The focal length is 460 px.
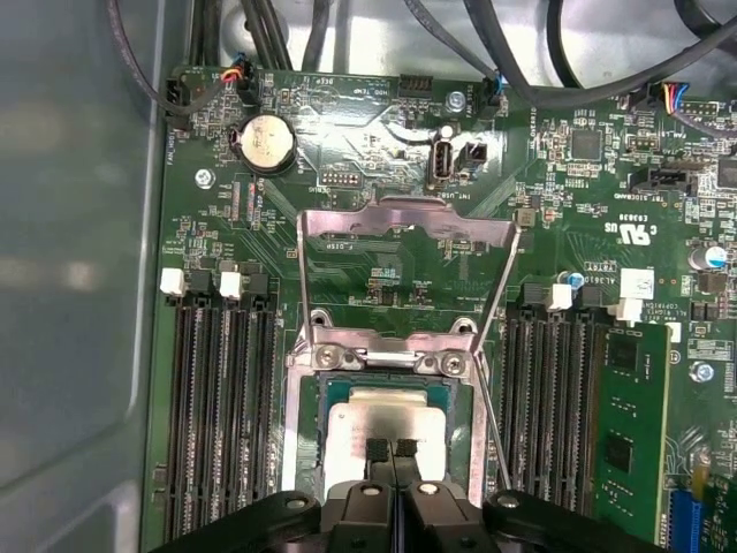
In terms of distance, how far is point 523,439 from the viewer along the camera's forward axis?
0.172 m

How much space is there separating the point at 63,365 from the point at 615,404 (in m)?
0.176

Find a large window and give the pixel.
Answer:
(403,210)

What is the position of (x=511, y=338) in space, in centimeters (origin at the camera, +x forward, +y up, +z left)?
(17.2, -2.1, -5.5)

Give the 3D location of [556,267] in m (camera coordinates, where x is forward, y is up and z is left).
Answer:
(0.175, 0.005, -0.073)

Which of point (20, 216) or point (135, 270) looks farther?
point (135, 270)

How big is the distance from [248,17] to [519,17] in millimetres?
113

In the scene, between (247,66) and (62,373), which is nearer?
(62,373)

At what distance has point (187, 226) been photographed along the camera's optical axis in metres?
0.174

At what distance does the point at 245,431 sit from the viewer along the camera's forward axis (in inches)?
6.75

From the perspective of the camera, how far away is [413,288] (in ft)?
0.572

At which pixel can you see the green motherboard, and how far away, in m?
(232, 230), 0.174 m

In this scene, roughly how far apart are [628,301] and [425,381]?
7.5cm

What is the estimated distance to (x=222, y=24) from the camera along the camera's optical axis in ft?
0.626

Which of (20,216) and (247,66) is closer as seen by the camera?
(20,216)

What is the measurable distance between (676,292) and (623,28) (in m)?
0.113

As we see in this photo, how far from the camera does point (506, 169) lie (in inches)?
6.93

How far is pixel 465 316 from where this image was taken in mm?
174

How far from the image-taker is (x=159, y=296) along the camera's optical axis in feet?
0.563
